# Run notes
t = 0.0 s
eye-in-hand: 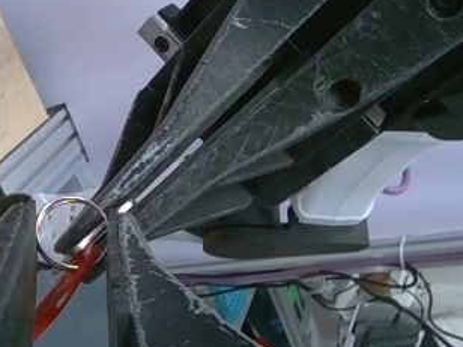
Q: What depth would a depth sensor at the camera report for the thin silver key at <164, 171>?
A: 169 millimetres
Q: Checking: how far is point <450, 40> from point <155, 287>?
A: 110 millimetres
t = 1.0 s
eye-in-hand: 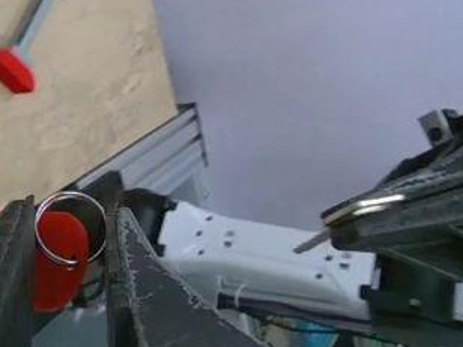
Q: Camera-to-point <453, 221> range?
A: 230 millimetres
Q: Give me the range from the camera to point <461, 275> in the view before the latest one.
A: 1771 millimetres
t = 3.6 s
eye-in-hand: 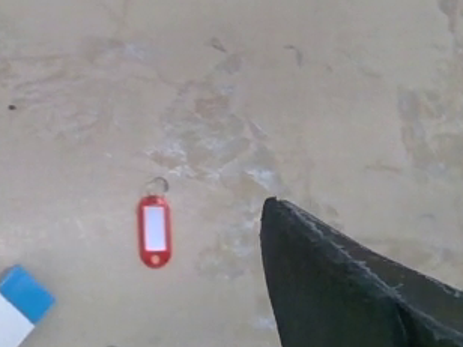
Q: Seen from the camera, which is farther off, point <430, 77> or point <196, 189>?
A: Point <430, 77>
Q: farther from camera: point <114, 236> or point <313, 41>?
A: Point <313, 41>
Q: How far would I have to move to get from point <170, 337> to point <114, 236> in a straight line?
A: 75 millimetres
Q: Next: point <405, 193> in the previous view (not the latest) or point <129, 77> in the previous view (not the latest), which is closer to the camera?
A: Point <405, 193> in the previous view (not the latest)
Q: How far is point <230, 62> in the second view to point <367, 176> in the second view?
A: 236 millimetres
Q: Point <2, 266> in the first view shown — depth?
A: 98 millimetres
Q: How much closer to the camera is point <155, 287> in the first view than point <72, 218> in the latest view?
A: 329 millimetres
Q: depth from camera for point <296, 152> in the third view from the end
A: 208 millimetres
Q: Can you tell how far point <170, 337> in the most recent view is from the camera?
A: 441 millimetres
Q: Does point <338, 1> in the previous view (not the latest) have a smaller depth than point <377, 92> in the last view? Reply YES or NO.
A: NO
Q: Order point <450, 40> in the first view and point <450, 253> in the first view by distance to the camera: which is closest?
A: Point <450, 40> in the first view
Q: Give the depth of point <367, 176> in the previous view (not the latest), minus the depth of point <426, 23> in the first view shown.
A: 728 millimetres
